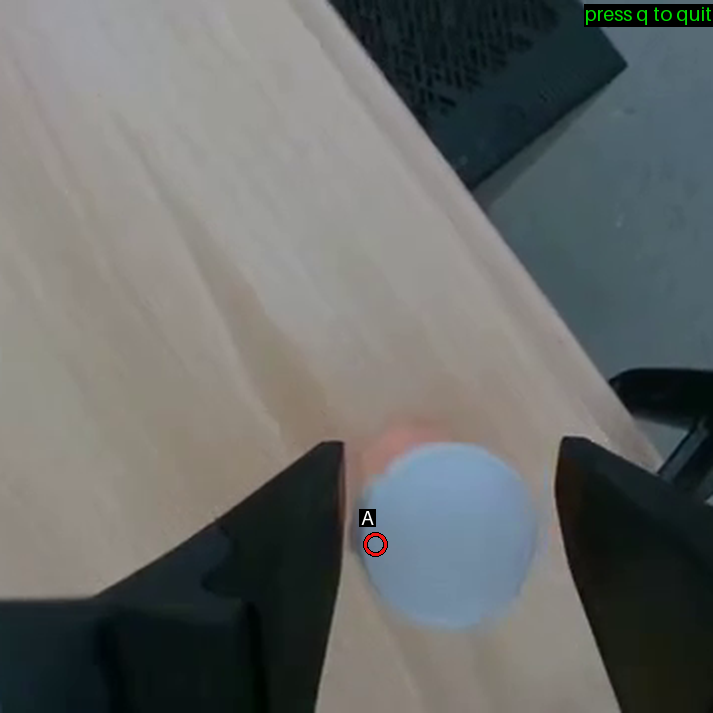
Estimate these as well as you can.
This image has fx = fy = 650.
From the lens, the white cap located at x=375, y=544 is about 9.2 cm away.
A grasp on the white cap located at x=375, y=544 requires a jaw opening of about 2.7 cm.
